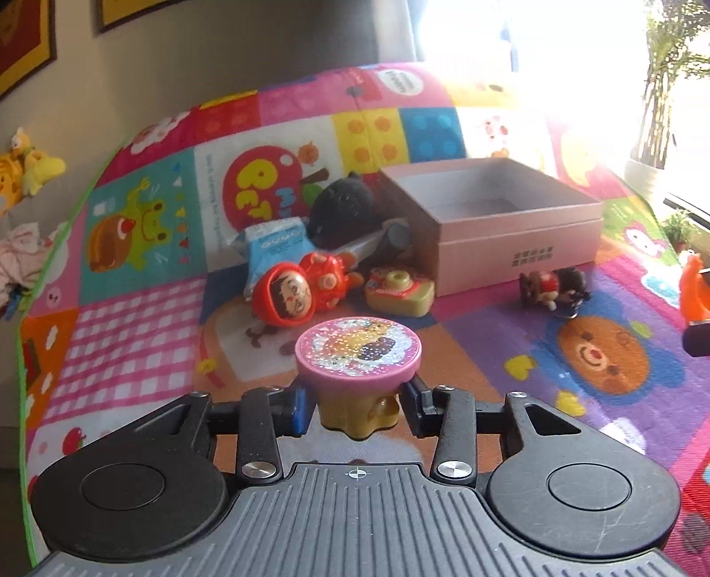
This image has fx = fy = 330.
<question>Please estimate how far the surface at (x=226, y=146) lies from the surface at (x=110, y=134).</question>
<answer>974 millimetres</answer>
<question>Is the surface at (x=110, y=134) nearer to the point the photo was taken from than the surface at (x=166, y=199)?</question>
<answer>no</answer>
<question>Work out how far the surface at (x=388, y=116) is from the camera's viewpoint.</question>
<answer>434 millimetres</answer>
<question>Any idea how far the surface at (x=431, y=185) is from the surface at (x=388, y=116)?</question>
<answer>127 millimetres</answer>
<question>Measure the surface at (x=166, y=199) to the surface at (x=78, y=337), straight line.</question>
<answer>218 millimetres</answer>
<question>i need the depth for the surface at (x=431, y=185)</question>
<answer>421 millimetres</answer>
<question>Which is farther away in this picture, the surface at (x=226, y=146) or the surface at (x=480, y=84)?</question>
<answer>the surface at (x=480, y=84)</answer>
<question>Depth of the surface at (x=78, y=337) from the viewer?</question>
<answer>297 millimetres</answer>
